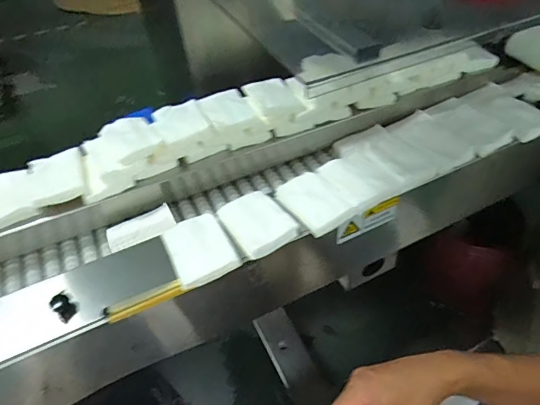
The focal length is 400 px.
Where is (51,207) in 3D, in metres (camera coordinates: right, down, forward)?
(-0.321, 0.007, 0.603)

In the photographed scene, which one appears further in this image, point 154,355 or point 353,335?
point 353,335

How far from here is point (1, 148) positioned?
229.5 centimetres

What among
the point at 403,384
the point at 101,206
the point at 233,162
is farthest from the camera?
the point at 233,162

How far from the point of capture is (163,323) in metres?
0.87

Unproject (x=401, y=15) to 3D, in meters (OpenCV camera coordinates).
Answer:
(0.194, -0.275, 0.585)

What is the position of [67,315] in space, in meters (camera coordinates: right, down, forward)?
(-0.237, 0.133, 0.482)

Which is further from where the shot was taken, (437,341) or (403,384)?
(437,341)

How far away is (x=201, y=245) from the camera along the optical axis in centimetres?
52.1

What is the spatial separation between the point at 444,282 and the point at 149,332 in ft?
2.74

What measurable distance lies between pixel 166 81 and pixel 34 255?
1627 mm

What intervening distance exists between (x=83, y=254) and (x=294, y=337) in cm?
77.2

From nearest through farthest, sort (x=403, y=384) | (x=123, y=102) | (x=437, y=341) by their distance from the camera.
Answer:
(x=403, y=384) → (x=437, y=341) → (x=123, y=102)

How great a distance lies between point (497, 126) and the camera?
0.66m

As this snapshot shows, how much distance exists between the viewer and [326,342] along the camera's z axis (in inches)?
54.09

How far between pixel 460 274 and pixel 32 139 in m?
2.35

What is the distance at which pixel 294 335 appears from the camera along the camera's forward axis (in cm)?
122.6

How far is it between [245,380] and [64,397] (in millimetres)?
529

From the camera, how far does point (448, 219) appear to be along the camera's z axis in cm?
109.9

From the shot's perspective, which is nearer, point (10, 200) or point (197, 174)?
point (10, 200)

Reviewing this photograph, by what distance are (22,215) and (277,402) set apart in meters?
0.88

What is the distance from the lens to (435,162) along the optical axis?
1.987ft

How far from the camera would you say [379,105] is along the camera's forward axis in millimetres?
769
